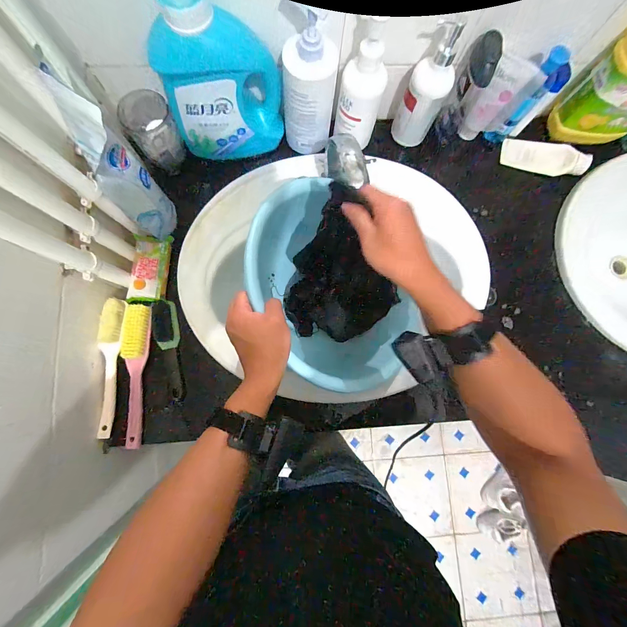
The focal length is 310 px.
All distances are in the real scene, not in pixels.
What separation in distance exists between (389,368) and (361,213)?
10.23 inches

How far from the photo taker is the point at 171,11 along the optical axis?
1.157ft

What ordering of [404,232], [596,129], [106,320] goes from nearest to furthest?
[404,232], [106,320], [596,129]

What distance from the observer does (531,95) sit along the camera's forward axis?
51.3 centimetres

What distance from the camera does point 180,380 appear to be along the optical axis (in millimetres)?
512

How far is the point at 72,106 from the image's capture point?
1.081 feet

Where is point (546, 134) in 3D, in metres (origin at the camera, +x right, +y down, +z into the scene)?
(0.480, -0.368, 0.630)

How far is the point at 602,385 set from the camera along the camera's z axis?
0.588 meters

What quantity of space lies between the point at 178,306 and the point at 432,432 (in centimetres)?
115.7

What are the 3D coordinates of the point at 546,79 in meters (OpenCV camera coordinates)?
(0.371, -0.373, 0.488)

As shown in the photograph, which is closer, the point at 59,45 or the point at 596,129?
the point at 59,45

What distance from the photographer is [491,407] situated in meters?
0.311

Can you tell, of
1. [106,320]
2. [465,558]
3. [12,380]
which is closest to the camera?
[12,380]

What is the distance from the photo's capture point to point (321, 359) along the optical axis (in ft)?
1.759

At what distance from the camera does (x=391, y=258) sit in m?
0.319

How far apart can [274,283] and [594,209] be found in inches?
30.06

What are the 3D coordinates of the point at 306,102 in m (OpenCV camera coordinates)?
(-0.010, -0.326, 0.472)

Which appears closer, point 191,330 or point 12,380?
point 12,380

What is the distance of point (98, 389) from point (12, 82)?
397 millimetres

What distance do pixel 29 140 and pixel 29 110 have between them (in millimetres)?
37

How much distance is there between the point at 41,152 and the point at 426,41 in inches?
21.75

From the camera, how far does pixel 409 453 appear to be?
1256mm

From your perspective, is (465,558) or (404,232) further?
(465,558)
